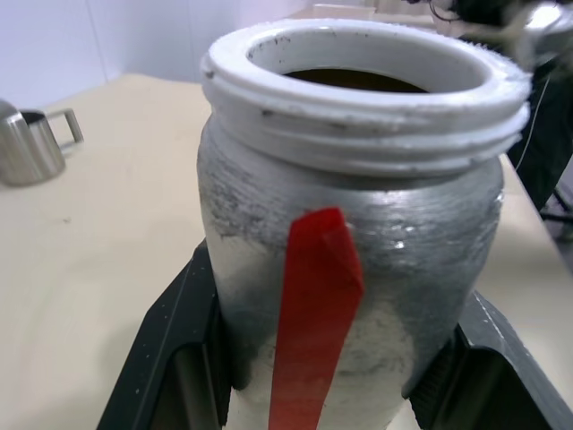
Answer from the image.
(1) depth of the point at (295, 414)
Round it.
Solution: 7cm from the camera.
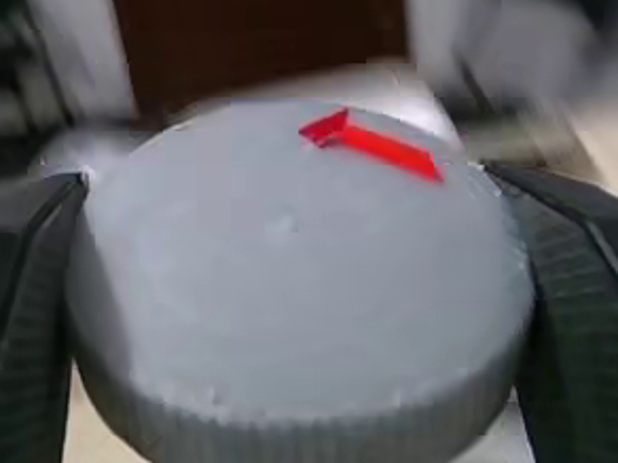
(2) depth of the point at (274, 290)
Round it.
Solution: 8cm from the camera.
